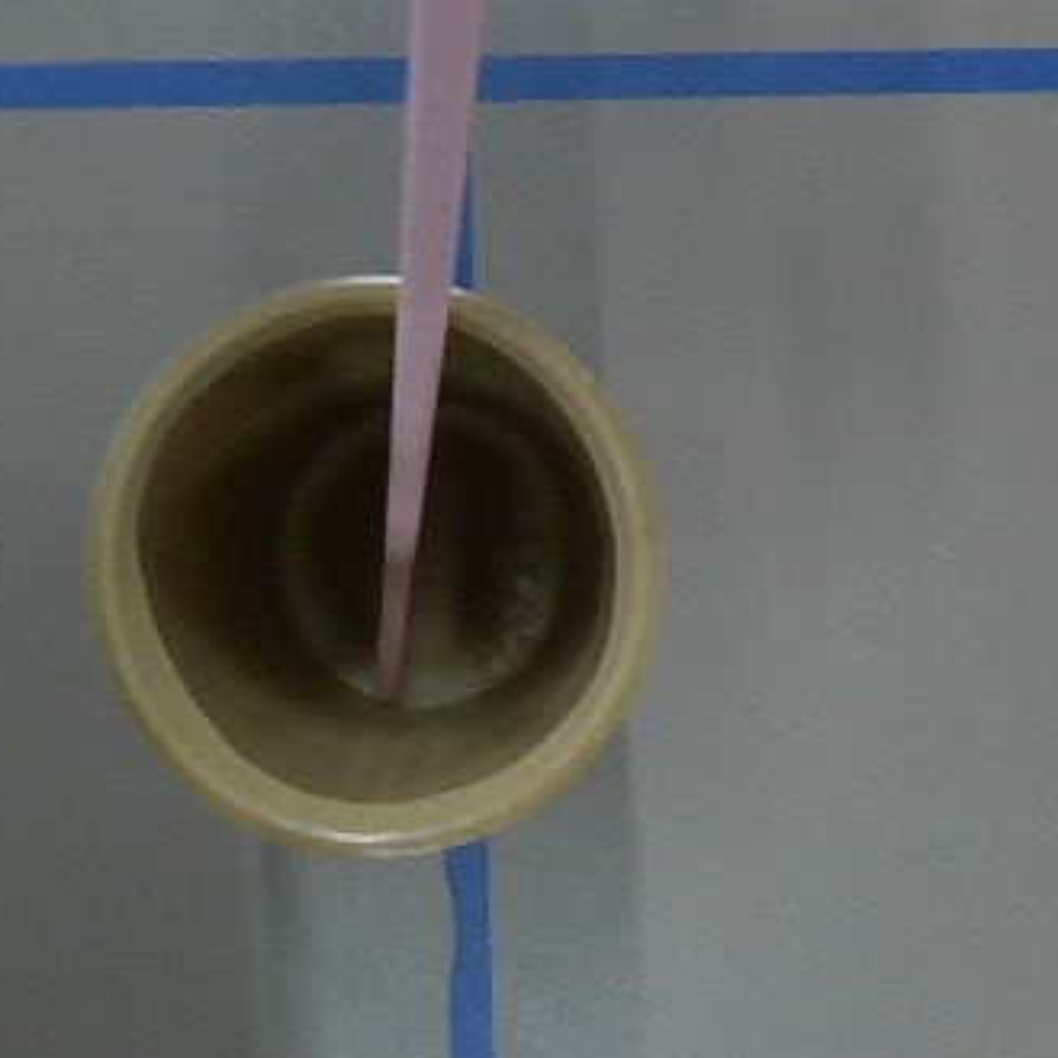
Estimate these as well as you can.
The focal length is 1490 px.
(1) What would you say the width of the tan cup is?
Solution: 8.2 cm
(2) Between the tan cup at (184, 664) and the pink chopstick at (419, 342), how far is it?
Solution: 6.3 cm
